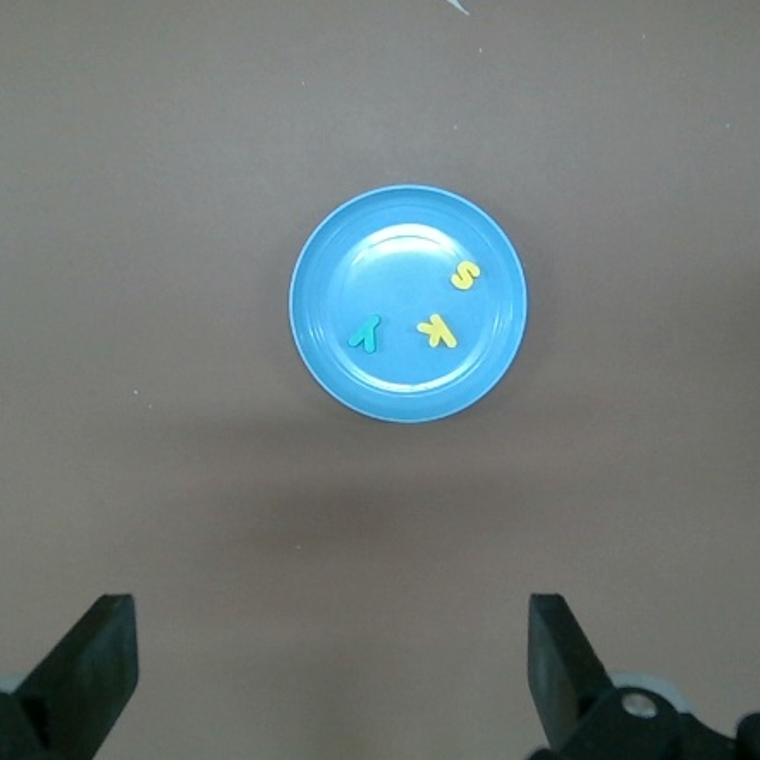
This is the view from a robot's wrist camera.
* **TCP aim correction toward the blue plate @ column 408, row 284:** right: 1.4 inches and up: 3.5 inches
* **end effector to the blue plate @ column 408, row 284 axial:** 16.3 inches
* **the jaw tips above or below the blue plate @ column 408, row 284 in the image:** below
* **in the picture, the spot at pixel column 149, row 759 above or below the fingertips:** below
